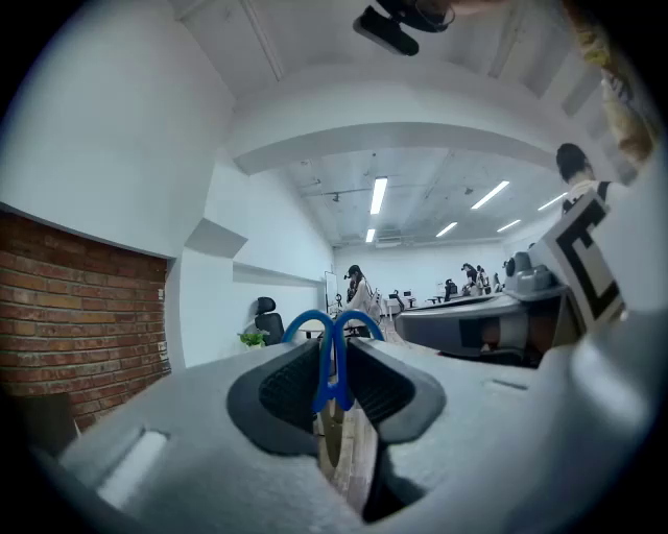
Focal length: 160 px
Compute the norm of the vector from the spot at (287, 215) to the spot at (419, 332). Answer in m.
2.32 metres
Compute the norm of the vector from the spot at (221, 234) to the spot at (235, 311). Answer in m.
0.75 metres
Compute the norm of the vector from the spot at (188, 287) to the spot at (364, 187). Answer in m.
3.09 metres
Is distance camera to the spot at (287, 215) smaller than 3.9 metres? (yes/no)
Yes
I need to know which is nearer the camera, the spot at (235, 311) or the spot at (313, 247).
The spot at (235, 311)
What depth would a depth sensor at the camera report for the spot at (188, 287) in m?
0.69 metres
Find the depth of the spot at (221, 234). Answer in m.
0.84 metres
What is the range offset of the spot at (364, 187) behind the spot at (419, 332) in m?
2.76 metres
